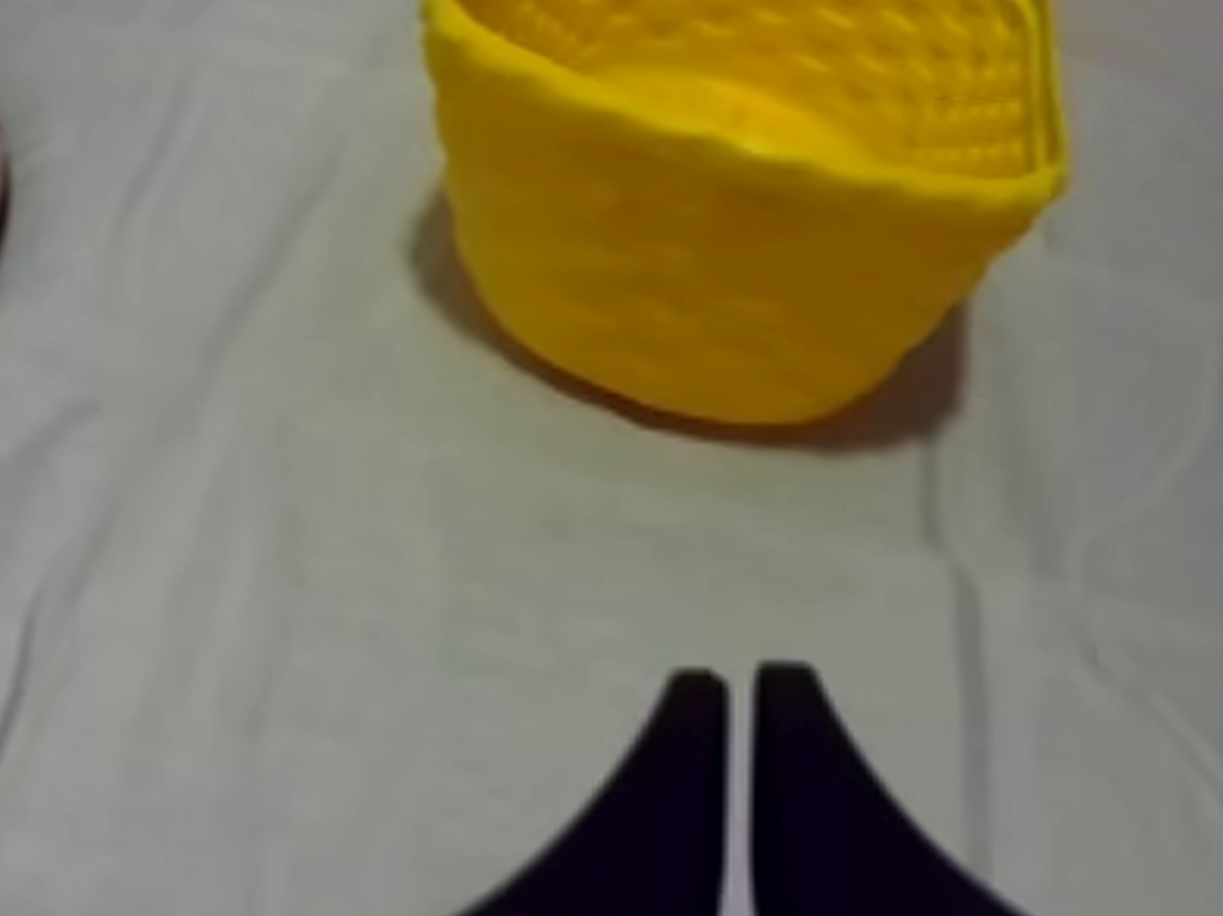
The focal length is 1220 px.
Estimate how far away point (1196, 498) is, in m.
0.41
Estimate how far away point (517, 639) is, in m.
0.29
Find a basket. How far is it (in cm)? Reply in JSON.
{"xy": [752, 148], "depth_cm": 27.2}
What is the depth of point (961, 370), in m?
0.41
